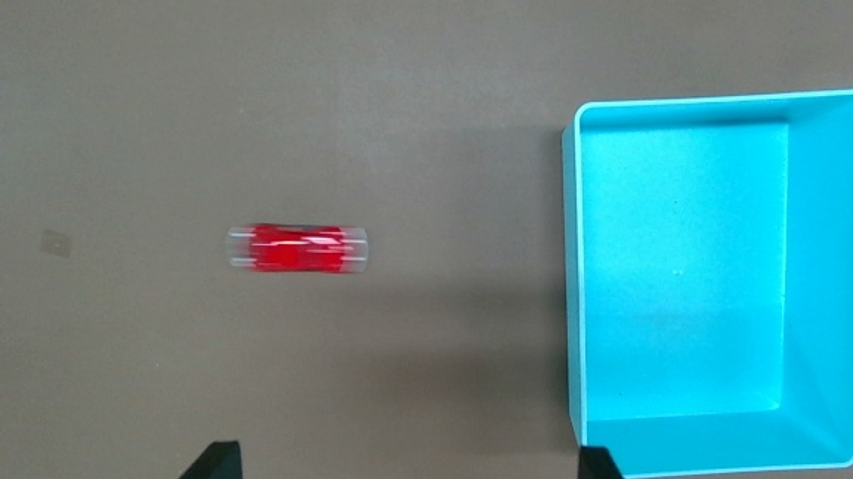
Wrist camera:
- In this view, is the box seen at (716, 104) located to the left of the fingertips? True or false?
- false
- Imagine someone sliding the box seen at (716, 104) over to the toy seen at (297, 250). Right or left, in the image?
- left
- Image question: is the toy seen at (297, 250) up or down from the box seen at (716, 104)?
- down
